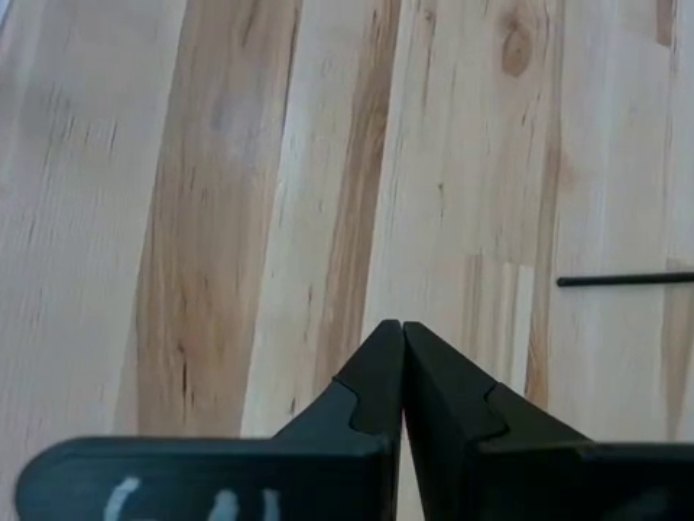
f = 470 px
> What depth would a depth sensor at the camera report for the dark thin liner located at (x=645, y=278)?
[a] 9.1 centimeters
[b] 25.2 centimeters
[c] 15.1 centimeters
[b] 25.2 centimeters
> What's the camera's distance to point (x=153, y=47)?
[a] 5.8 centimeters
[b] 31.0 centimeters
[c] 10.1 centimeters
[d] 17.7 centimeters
[d] 17.7 centimeters
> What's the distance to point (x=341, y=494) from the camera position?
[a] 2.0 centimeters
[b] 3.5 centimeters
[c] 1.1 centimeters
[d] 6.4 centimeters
[b] 3.5 centimeters
